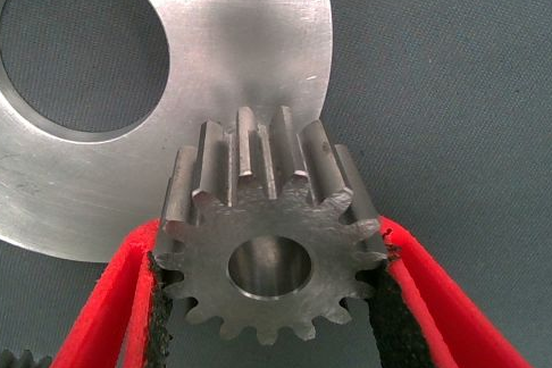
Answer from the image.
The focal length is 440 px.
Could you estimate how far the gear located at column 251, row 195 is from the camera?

2.9 in.

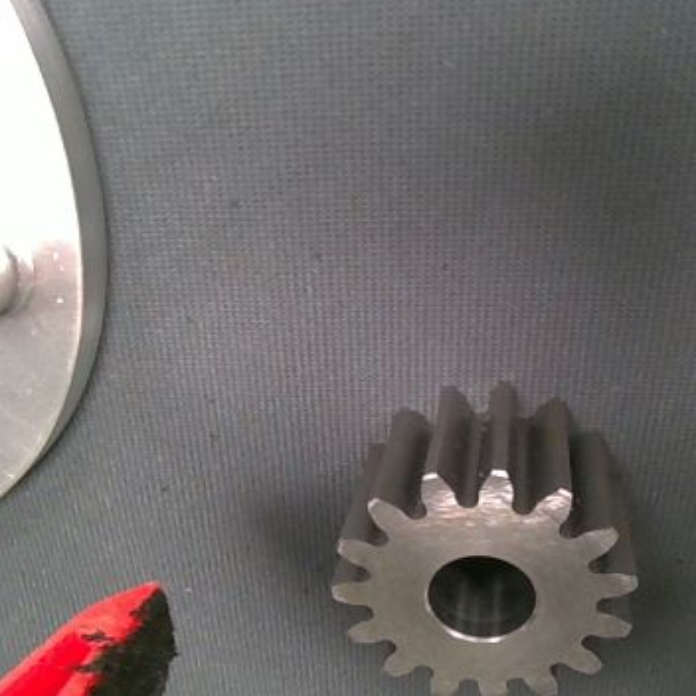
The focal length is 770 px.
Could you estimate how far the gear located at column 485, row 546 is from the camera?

4.2 in.

